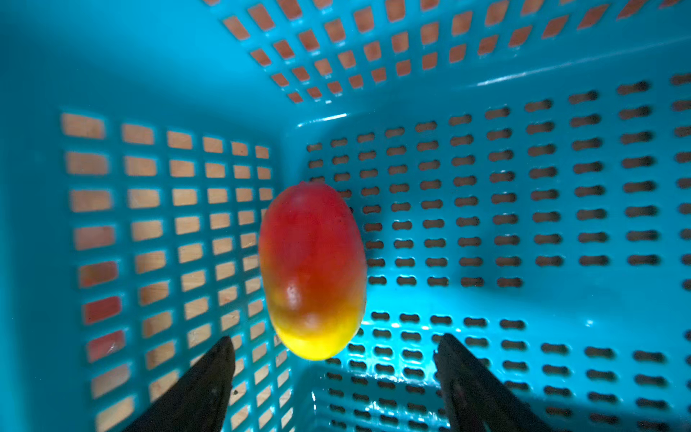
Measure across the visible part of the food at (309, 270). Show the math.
Real size ≈ 4.4 cm
Edges: (263, 279), (365, 261)
Size in pixels = √((365 - 263)² + (279 - 261)²) = 104 px
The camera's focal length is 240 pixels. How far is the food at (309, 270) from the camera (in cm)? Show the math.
Depth = focal length · real size / size in pixels = 240 · 4.4 / 104 = 10.2 cm
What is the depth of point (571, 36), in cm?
9.1
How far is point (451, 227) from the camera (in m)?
0.118
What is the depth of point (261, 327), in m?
0.125
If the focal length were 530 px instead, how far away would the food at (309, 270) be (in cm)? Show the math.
Depth = focal length · real size / size in pixels = 530 · 4.4 / 104 = 22.4 cm
